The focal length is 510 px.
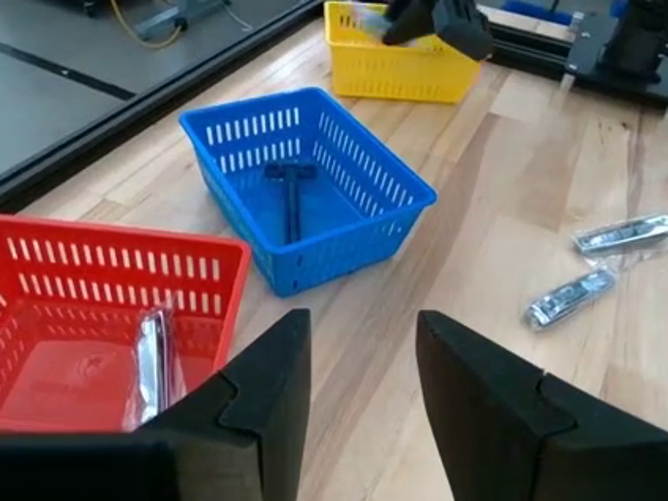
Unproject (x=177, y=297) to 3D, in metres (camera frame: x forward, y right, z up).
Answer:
(0.287, -0.089, -0.027)

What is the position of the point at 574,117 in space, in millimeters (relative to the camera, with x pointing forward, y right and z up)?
(515, 240, 133)

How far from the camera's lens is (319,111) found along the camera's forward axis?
0.393 m

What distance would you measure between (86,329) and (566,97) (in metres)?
0.510

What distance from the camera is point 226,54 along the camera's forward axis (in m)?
0.514

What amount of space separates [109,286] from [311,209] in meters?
0.151

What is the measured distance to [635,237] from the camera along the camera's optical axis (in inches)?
14.73

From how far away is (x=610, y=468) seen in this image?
4.7 centimetres

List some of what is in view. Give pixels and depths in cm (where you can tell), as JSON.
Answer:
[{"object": "silvery packet", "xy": [152, 364], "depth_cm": 25.7}, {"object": "dark blue razor", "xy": [289, 196], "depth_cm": 36.7}, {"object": "blue basket", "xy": [362, 218]}]

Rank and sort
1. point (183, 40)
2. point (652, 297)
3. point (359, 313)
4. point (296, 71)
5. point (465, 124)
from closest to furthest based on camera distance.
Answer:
point (359, 313)
point (652, 297)
point (465, 124)
point (296, 71)
point (183, 40)

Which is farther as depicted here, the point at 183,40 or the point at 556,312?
the point at 183,40

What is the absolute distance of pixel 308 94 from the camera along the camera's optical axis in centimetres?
38.9

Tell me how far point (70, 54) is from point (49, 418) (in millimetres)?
2565

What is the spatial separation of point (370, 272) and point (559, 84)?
0.376m

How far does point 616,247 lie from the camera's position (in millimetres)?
373

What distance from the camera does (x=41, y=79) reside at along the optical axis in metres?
2.149

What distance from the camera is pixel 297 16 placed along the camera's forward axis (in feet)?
1.989

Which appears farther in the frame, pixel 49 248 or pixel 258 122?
pixel 258 122
